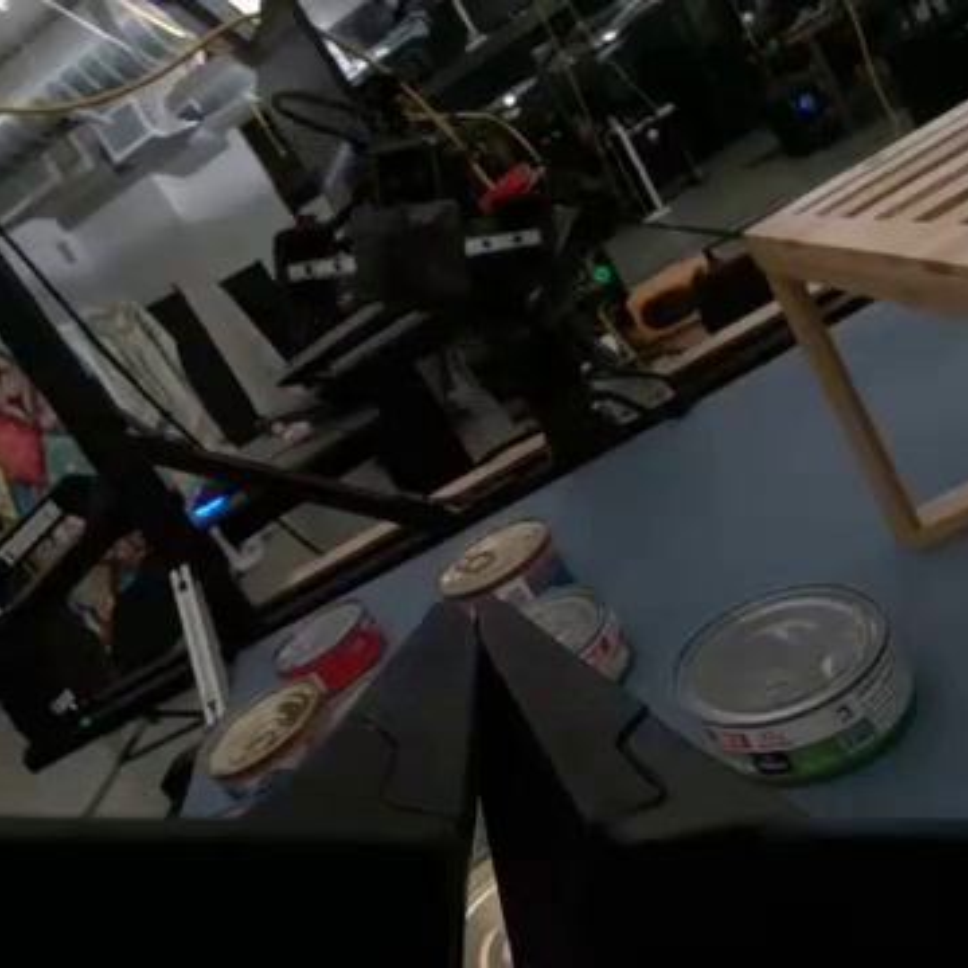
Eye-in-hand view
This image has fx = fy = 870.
**Question:** From this photo, how wide is the can near (794,676)?
**Answer:** 74 millimetres.

**Question:** What's the distance from my viewpoint to the can near (794,676)?
**Answer:** 328 millimetres.

